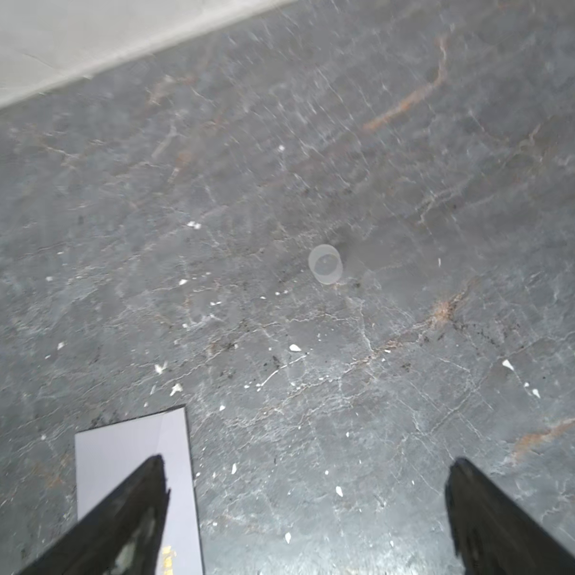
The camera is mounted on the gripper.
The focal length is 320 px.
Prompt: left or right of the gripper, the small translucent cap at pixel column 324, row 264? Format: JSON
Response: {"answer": "right"}

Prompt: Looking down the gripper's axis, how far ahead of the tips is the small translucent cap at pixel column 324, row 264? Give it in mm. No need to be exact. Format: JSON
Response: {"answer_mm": 186}

